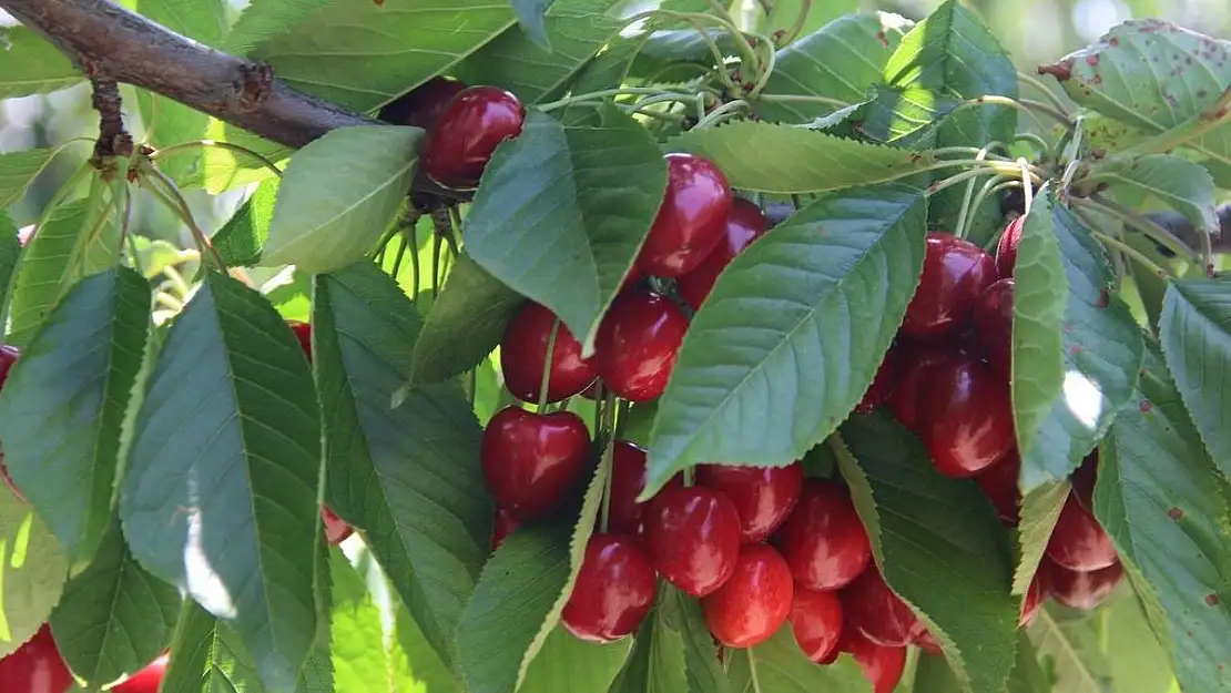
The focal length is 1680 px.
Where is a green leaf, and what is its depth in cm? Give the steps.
Pixel: (400, 450)
Opposite edges: (345, 269), (451, 661)
Size in the image = sqrt((451 - 345)**2 + (661 - 269)**2) = 406 px
True size ~ 8.6 cm
Depth = focal length * true size / size in the image = 1680 * 8.6 / 406 = 35.6 cm
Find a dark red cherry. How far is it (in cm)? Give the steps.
Pixel: (965, 417)
Opposite edges: (958, 358), (973, 476)
Size in the image = sqrt((973 - 958)**2 + (476 - 358)**2) = 119 px
True size ~ 2.4 cm
Depth = focal length * true size / size in the image = 1680 * 2.4 / 119 = 33.9 cm
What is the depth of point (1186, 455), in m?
0.35
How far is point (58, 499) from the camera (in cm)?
31.1
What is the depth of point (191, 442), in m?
0.32
